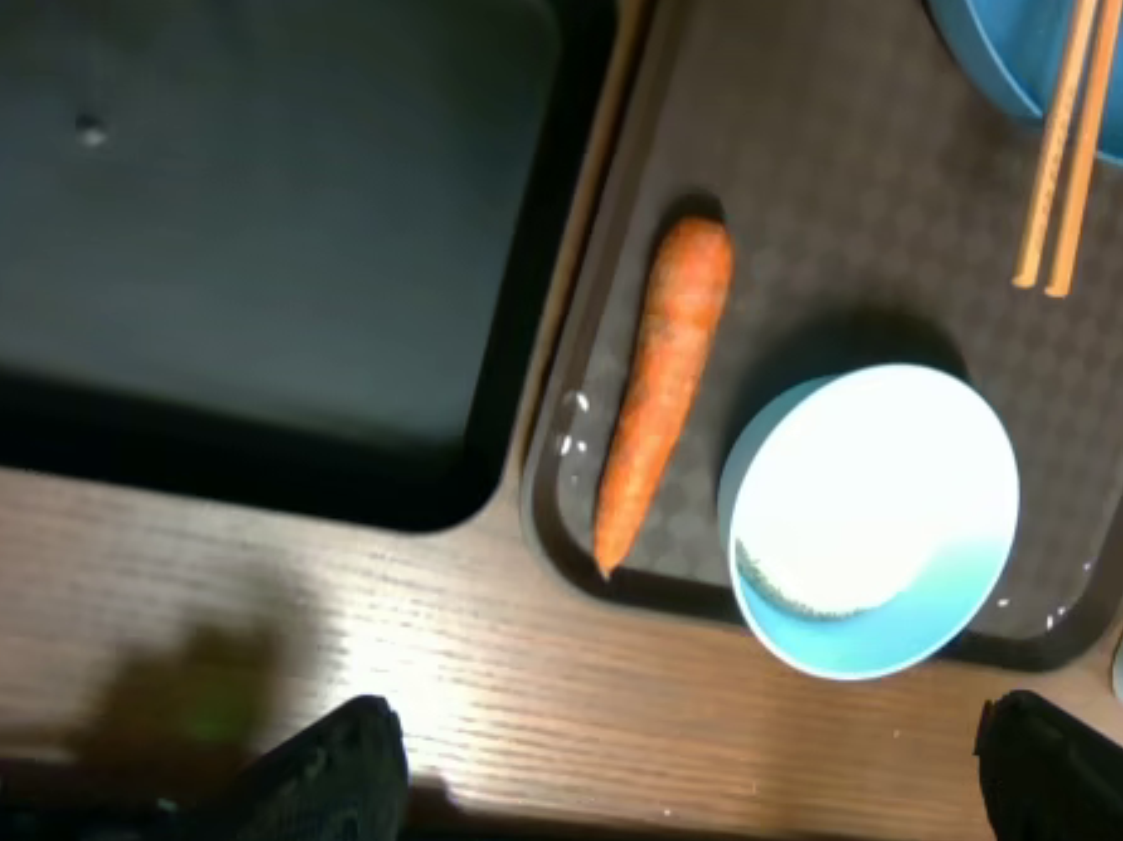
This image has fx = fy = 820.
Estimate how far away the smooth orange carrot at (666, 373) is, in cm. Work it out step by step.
Real size ≈ 12.8 cm
Edge pixels: (619, 563), (704, 221)
Size in pixels = √((704 - 619)² + (563 - 221)²) = 352 px
Distance = focal length · real size / size in pixels = 820 · 12.8 / 352 = 29.8 cm
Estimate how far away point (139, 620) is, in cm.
26.9
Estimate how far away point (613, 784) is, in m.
0.343
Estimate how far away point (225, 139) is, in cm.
24.5
